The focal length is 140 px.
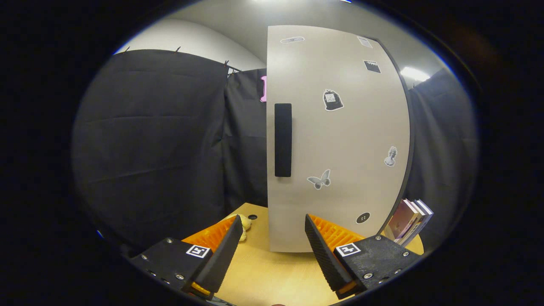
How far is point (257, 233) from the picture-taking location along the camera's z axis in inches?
22.90

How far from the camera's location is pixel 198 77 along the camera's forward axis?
738mm

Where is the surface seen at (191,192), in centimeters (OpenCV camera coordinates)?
(-57.6, 26.9, 80.7)

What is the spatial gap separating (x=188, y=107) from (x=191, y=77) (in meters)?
0.269

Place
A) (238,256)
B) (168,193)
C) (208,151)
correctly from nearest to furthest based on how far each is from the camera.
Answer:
(238,256), (168,193), (208,151)

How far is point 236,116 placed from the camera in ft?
3.177

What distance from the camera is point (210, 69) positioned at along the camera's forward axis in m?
0.803

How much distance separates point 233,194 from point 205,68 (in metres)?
1.191

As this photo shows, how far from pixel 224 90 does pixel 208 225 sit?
4.154 ft

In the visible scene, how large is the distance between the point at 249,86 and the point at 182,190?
101.4cm

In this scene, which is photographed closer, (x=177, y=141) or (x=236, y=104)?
(x=177, y=141)

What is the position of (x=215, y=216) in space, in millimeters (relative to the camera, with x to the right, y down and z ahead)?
(-486, 534, 955)

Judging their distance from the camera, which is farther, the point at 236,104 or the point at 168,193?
the point at 236,104

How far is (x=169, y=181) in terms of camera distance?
66.7 centimetres

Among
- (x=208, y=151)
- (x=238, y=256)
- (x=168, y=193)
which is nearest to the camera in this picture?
(x=238, y=256)

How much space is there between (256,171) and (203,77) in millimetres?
931

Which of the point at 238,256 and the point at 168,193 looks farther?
the point at 168,193

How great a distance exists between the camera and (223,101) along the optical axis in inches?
39.03

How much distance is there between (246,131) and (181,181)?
0.605m

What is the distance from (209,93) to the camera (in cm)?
86.1

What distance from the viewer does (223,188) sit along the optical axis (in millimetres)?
1040

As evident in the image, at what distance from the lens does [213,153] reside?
96.2cm

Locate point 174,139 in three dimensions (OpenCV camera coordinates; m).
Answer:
(-0.622, -0.134, 0.689)
